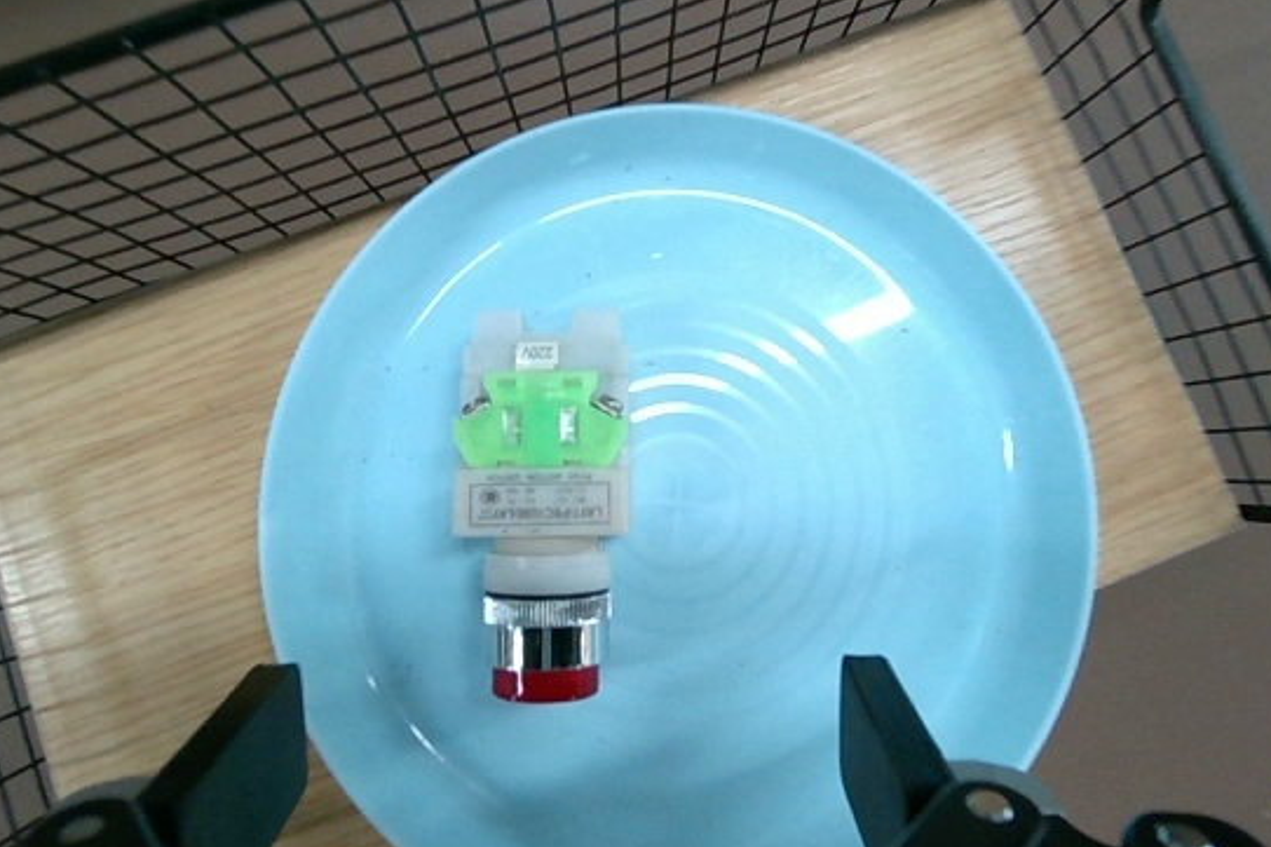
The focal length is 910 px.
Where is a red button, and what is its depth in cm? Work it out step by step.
Location: (512, 683)
Opposite edges: (493, 687), (599, 684)
Apparent size = sqrt((599 - 493)**2 + (687 - 684)**2) = 106 px
True size ~ 2.2 cm
Depth = focal length * true size / apparent size = 910 * 2.2 / 106 = 18.9 cm
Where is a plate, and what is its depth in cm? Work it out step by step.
Location: (866, 468)
Opposite edges: (261, 497), (1093, 497)
Apparent size = 1093 - 261 = 832 px
True size ~ 18.6 cm
Depth = focal length * true size / apparent size = 910 * 18.6 / 832 = 20.3 cm
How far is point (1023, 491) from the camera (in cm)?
21.5
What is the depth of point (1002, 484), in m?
0.216
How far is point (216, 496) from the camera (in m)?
0.215
